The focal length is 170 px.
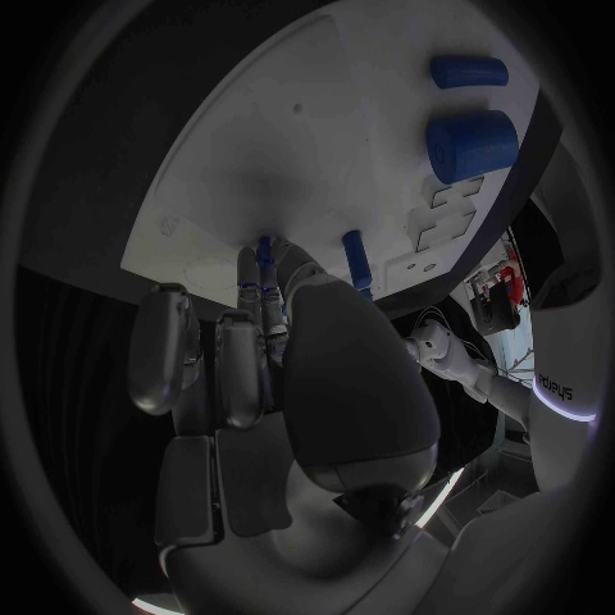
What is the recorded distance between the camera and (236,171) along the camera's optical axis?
0.07 m

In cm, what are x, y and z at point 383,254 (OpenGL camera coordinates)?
(9.9, 5.2, -19.8)

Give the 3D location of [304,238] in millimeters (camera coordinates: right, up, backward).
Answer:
(0, 43, -131)

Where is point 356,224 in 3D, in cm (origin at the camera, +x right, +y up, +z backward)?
(4.2, 5.2, -12.8)

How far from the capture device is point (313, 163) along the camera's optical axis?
0.263 feet

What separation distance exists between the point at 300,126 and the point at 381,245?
0.15 m

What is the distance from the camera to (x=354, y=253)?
129 millimetres

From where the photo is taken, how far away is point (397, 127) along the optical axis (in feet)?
0.23

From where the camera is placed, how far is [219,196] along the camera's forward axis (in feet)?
0.28

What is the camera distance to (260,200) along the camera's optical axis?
0.09 metres

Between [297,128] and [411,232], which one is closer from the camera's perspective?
[297,128]

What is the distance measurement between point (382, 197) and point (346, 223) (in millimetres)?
36

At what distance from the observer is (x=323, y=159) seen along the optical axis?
7.9cm

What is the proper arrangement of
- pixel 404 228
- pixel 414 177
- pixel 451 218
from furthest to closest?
pixel 404 228, pixel 451 218, pixel 414 177

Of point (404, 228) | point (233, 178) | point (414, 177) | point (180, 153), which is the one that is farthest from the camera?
point (404, 228)

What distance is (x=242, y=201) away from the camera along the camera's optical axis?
9.1cm

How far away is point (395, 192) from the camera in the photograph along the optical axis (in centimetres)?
11.6

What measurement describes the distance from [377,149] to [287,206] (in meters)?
0.06

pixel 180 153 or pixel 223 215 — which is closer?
pixel 180 153

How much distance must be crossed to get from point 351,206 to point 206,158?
9.4 cm

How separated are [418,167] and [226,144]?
0.411ft

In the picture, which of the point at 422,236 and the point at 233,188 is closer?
the point at 233,188

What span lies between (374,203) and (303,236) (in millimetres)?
58
